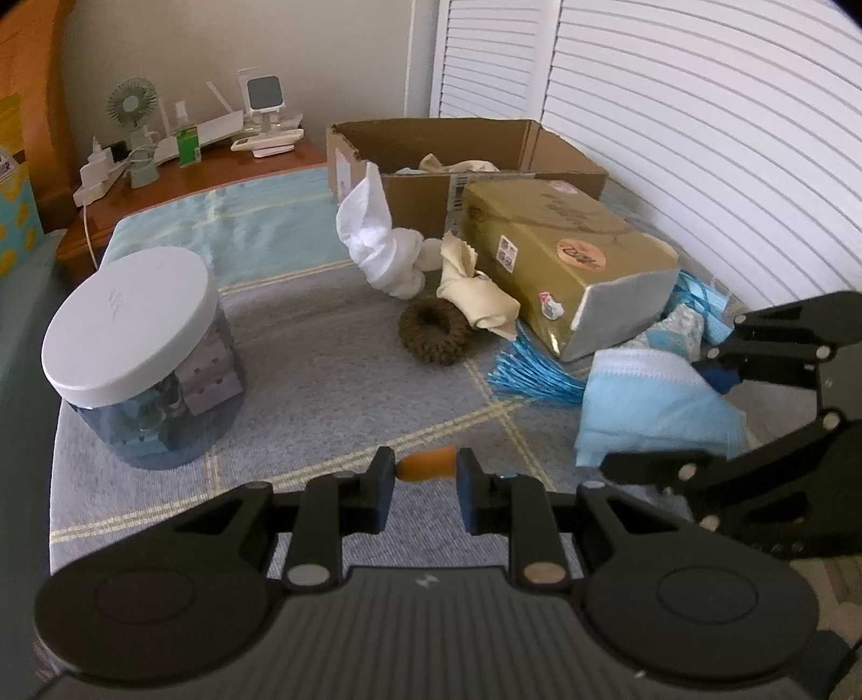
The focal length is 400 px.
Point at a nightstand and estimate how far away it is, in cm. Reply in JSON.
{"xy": [222, 166], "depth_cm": 57.0}
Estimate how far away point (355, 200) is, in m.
0.22
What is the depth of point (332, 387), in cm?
20.8
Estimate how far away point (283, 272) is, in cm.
27.2
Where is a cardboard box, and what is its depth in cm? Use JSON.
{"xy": [591, 280], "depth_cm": 18.9}
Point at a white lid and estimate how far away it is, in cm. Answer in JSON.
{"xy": [136, 319], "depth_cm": 13.8}
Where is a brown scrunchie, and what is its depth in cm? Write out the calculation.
Pixel: (444, 343)
Edge pixels: (399, 321), (467, 340)
Span in pixels = √((467 − 399)² + (340 − 321)²) = 71 px
Actual span ≈ 4.0 cm
Depth = focal length × actual span ÷ span in pixels = 400 × 4.0 ÷ 71 = 22.5 cm
